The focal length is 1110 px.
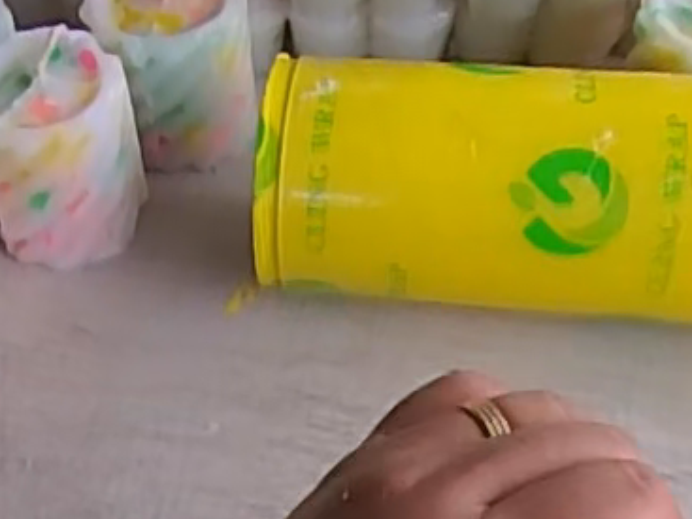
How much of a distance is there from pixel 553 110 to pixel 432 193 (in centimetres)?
4.9

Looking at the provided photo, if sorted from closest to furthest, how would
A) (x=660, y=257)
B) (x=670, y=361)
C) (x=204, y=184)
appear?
(x=660, y=257)
(x=670, y=361)
(x=204, y=184)

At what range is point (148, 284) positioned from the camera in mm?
455

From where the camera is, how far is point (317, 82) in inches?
15.55

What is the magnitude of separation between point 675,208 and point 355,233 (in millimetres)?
107

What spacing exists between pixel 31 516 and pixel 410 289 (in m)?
0.158

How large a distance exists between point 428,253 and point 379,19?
168 mm

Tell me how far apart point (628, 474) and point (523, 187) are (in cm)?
19.4

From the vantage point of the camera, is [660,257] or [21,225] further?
[21,225]

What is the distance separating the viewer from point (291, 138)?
392 millimetres

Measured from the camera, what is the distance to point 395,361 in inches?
16.72

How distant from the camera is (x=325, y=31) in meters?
0.524

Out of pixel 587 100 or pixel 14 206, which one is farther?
pixel 14 206

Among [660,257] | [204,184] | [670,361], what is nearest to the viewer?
[660,257]

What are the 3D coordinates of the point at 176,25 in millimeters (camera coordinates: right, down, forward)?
(-71, -97, 464)

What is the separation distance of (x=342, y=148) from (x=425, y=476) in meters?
0.198

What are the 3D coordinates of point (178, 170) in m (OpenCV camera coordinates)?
(-0.076, -0.040, 0.500)

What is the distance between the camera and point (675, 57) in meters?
0.446

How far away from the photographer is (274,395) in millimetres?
416

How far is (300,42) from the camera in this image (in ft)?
1.745

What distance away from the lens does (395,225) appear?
0.392 meters

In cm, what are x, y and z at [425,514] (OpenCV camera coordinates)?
(1.4, 4.6, 19.9)

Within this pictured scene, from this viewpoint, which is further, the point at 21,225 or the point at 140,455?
the point at 21,225
